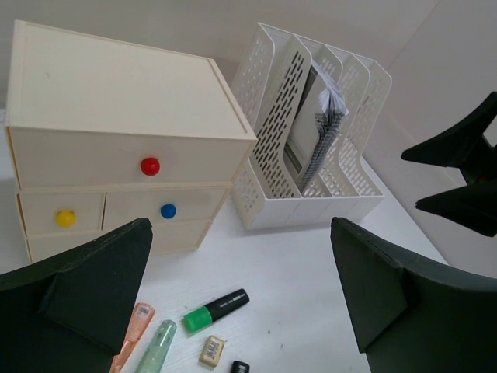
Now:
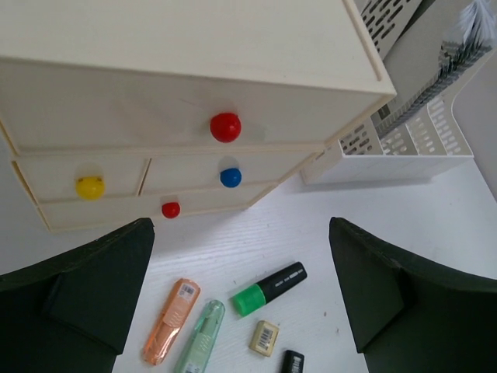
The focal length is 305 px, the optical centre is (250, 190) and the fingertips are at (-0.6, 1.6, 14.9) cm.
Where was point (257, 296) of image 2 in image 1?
[205, 316]
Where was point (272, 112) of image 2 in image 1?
[180, 156]
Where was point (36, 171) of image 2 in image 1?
[31, 204]
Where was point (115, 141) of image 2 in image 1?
[81, 179]
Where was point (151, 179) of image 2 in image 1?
[109, 211]
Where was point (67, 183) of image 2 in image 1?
[50, 215]
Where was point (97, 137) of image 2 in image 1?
[70, 176]
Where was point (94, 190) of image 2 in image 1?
[68, 220]
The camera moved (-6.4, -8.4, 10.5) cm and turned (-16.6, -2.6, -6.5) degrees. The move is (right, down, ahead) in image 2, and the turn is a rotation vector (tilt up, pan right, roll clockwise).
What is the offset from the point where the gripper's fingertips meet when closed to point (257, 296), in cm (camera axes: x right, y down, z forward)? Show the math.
In image 1: (205, 316)
Lens distortion: small
With the camera's turn undone = (205, 316) rotated by (16.6, 2.6, 6.5) degrees = (214, 216)
Disparity in y = 216 - 296 = -80 px
Pixels from centre = 216 - 190 = 26 px
Depth = (focal length × move down - pixels from centre × move ahead) / disparity = (305 × (-8.4) - 26 × 10.5) / (-80) = (-2562 - 273) / (-80) = -2835 / (-80) = 35.4 cm
Right of the camera = (x - centre x) × depth / focal length = (257 - 250) × 35.4 / 305 = 0.8 cm
Down from the camera = (y - centre y) × depth / focal length = (296 - 190) × 35.4 / 305 = 12.3 cm
Offset = (right, down, depth) - fingertips = (0.8, 12.3, 35.4) - (-0.6, 1.6, 14.9) = (1.4, 10.7, 20.5) cm
Between the fingers? no
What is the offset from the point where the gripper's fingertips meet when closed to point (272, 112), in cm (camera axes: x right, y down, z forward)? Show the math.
In image 1: (180, 156)
Lens distortion: small
With the camera's turn undone = (180, 156) rotated by (16.6, 2.6, 6.5) degrees = (199, 54)
Disparity in x = 199 - 272 = -73 px
Pixels from centre = 199 - 250 = -51 px
Depth = (focal length × move right - pixels from centre × move ahead) / disparity = (305 × (-6.4) - (-51) × 10.5) / (-73) = (-1952 - (-535.5)) / (-73) = -1416.5 / (-73) = 19.4 cm
Right of the camera = (x - centre x) × depth / focal length = (272 - 250) × 19.4 / 305 = 1.4 cm
Down from the camera = (y - centre y) × depth / focal length = (112 - 190) × 19.4 / 305 = -5.0 cm
Offset = (right, down, depth) - fingertips = (1.4, -5.0, 19.4) - (-0.6, 1.6, 14.9) = (2.0, -6.6, 4.5) cm
Between the fingers? no
